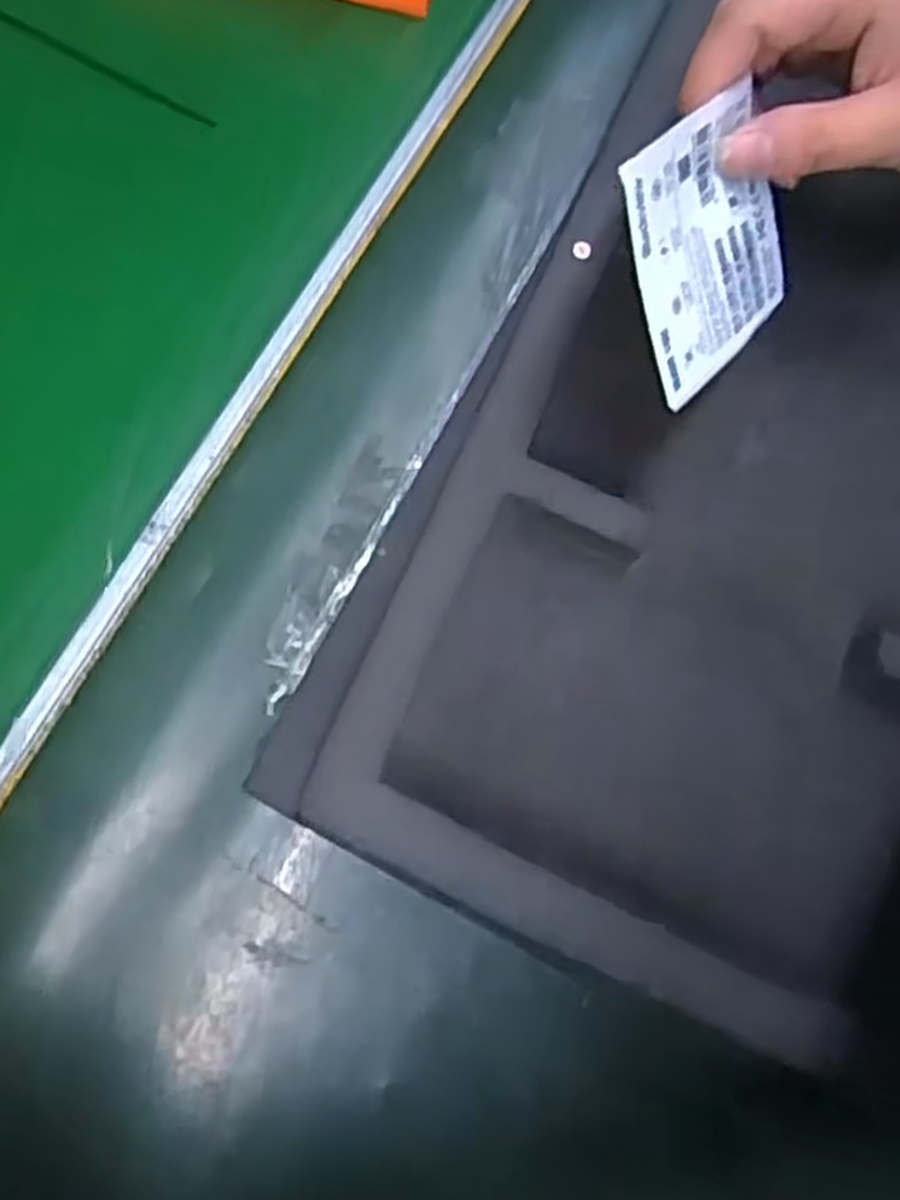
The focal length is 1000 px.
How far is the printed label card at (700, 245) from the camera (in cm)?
31.2
